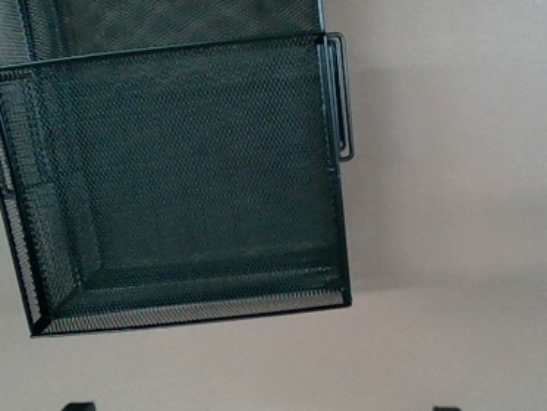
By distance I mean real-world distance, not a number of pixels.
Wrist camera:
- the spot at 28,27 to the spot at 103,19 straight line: 7 cm
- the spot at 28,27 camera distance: 48 cm
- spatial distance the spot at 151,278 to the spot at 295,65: 24 cm
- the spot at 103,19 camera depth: 53 cm
